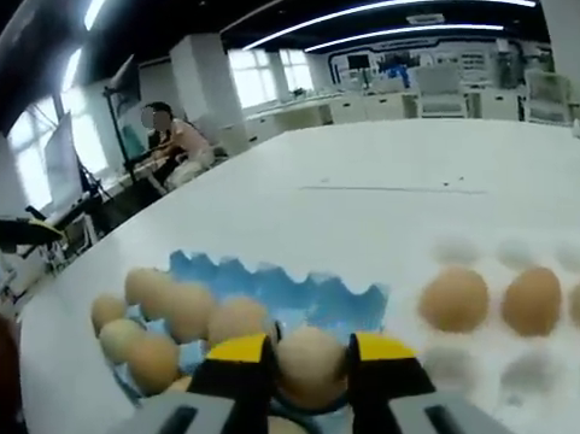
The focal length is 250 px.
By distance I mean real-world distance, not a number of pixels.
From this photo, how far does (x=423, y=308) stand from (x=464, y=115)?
7.806 ft

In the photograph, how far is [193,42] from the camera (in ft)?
10.735

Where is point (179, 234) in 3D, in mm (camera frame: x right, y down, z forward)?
(-188, 29, 398)

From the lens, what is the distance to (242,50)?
483.4cm

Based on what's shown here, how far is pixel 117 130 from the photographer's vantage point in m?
1.425

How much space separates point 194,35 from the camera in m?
3.244

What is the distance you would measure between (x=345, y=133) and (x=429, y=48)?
6881 mm

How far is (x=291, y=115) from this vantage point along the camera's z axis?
3132 millimetres

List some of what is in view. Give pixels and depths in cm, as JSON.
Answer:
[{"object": "blue egg tray", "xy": [283, 287], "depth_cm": 19.0}, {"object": "brown egg", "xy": [310, 363], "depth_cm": 8.8}]

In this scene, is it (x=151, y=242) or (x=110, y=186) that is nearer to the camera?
(x=151, y=242)

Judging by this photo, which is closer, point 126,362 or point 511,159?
point 126,362

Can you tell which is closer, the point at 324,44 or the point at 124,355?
the point at 124,355

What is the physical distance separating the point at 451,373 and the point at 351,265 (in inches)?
5.68

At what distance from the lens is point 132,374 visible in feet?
0.397

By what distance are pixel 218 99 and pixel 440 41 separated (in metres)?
5.844

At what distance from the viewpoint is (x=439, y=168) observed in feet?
1.182

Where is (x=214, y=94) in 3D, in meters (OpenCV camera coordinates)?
(-1.321, -2.063, 3.809)

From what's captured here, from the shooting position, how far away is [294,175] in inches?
19.67
